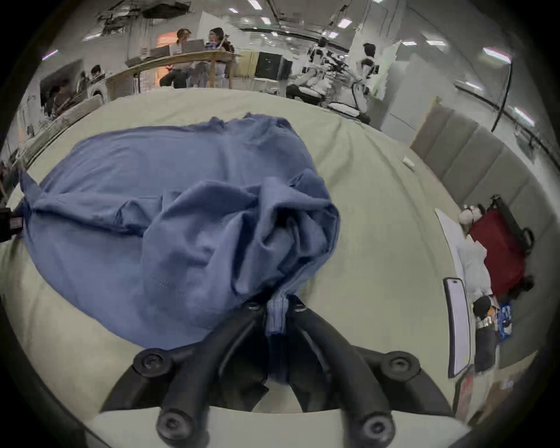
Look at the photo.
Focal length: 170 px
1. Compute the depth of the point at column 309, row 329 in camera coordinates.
about 6.7 centimeters
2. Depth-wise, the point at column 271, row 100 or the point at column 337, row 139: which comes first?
the point at column 337, row 139
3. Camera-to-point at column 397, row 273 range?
about 15.2 centimeters
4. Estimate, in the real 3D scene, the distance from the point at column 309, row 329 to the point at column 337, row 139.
about 40.3 centimeters
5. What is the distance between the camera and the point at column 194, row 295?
about 9.6 centimeters
